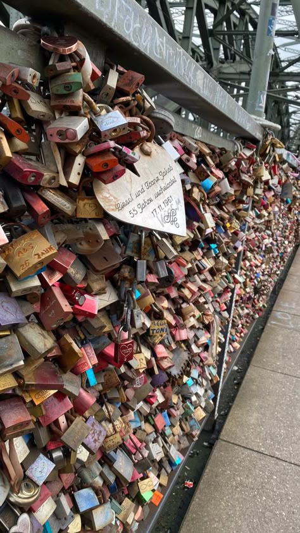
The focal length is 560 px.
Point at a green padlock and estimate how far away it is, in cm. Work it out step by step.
Pixel: (66, 83)
Endpoints: (50, 87), (81, 79)
Size in pixels = sqrt((81 - 50)^2 + (87 - 79)^2) = 32 px
Real size: about 4.2 cm
Depth = focal length * real size / size in pixels = 560 * 4.2 / 32 = 73.5 cm
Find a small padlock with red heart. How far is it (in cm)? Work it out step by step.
Pixel: (123, 348)
Endpoints: (119, 367), (129, 326)
Size in pixels = sqrt((129 - 119)^2 + (367 - 326)^2) = 42 px
Real size: about 7.4 cm
Depth = focal length * real size / size in pixels = 560 * 7.4 / 42 = 98.7 cm
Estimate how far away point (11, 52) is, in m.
0.705
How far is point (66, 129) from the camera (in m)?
0.719
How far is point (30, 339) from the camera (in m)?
0.759
